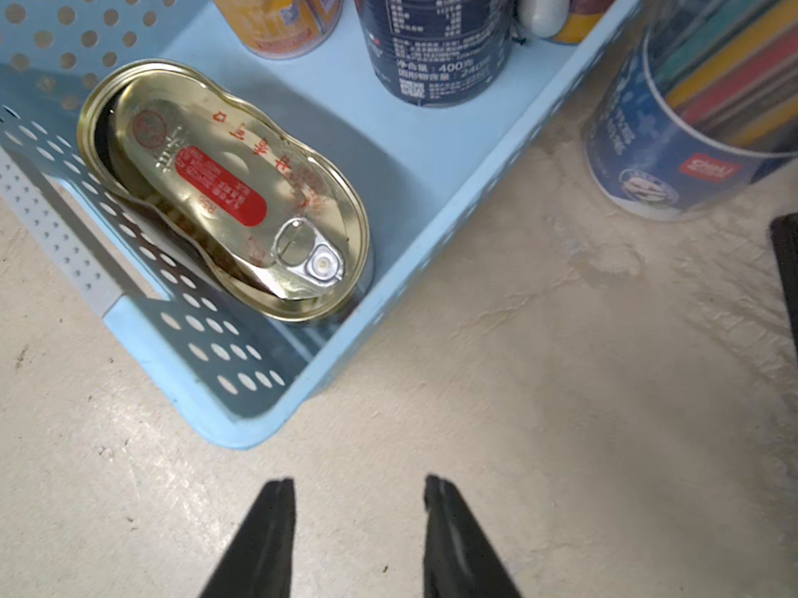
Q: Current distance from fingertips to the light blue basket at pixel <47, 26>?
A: ~0.259 meters
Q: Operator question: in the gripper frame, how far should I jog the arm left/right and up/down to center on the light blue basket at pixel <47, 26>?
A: left: 0.156 meters, up: 0.070 meters
